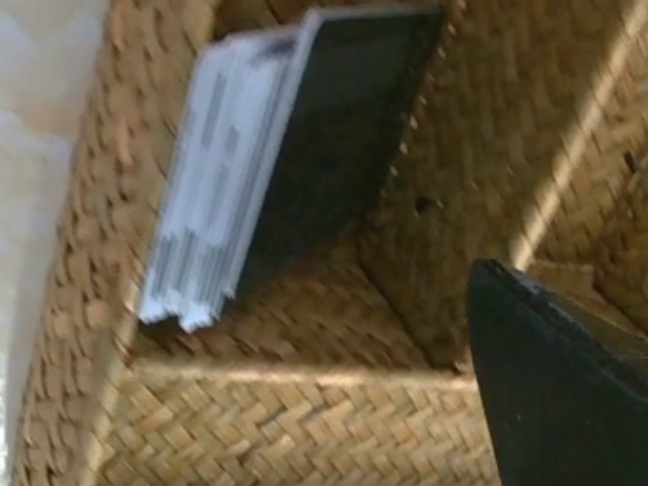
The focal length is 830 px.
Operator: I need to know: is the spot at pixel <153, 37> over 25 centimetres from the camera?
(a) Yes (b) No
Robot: (b) No
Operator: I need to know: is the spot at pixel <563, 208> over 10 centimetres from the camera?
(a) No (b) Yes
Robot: (b) Yes
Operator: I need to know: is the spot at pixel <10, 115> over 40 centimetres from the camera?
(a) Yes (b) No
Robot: (b) No
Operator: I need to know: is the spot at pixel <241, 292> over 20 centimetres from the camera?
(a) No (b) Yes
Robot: (a) No
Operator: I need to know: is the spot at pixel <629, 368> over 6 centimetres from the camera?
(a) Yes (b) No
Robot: (a) Yes
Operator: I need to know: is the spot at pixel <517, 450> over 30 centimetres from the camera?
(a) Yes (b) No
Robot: (b) No
